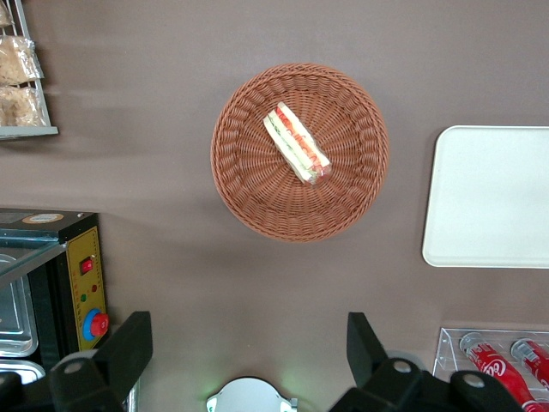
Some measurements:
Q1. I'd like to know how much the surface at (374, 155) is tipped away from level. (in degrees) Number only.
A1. 59

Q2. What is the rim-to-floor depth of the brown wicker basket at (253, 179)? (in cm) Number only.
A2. 4.9

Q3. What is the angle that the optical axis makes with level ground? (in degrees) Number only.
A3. 76

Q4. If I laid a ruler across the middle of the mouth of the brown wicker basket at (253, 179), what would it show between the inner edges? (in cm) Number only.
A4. 27.1

